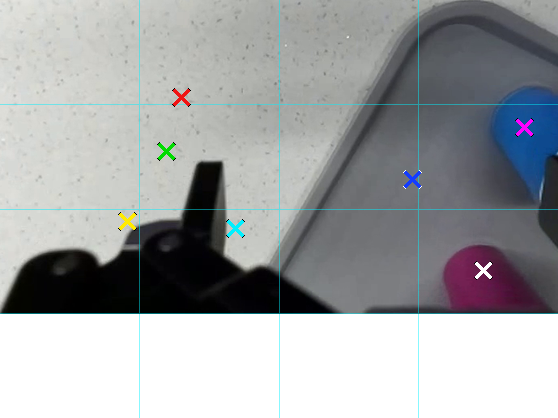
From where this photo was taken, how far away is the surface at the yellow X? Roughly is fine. approximately 20 in
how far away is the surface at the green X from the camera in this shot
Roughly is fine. approximately 19 in
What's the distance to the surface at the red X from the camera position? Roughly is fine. approximately 18 in
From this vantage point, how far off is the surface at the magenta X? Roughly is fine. approximately 17 in
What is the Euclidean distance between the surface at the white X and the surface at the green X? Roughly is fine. approximately 11 in
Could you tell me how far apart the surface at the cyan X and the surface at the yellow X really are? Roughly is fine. approximately 4 in
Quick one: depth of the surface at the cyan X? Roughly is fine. approximately 20 in
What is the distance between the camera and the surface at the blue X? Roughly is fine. approximately 20 in
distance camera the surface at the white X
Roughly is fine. approximately 19 in
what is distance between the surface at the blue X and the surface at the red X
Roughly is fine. approximately 8 in
